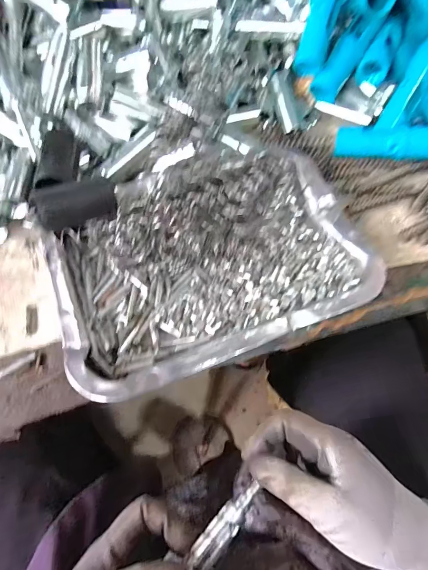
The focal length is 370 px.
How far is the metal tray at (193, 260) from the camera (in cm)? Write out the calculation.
Edges: (66, 376), (365, 243)
Physical span ~ 28.0 cm
Span in pixels = sqrt((365 - 66)**2 + (376 - 243)**2) = 327 px
Distance = focal length * physical span / span in pixels = 370 * 28.0 / 327 = 31.7 cm
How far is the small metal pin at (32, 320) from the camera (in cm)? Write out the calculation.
Edges: (30, 304), (30, 336)
Physical span ~ 2.6 cm
Span in pixels = 336 - 304 = 32 px
Distance = focal length * physical span / span in pixels = 370 * 2.6 / 32 = 30.1 cm
